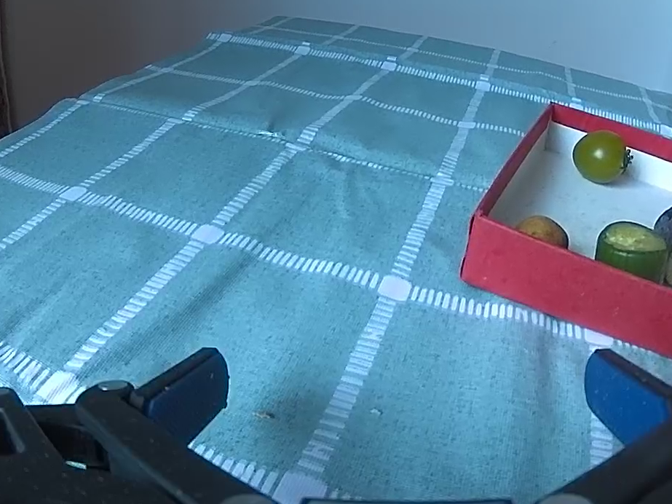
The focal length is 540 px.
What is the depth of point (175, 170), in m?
0.286
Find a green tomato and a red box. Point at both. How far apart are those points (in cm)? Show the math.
Green tomato: at (603, 159), depth ≈ 32.4 cm
Red box: at (510, 264), depth ≈ 21.8 cm
Offset in the image plane ≈ 9.9 cm
Depth offset = 32.4 − 21.8 = 10.6 cm
Total distance = √(offset in the image plane² + depth offset²) = √(9.9² + 10.6²) = 14.5 cm
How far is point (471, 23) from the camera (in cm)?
81.6
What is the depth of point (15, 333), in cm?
16.5
